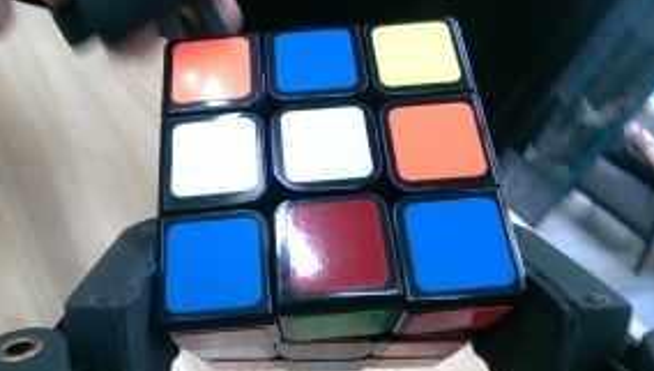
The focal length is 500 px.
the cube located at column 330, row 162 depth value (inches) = 3.4
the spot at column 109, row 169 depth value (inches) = 10.3
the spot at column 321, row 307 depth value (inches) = 2.9
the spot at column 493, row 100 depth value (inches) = 52.2
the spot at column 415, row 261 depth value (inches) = 3.1
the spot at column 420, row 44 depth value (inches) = 3.8
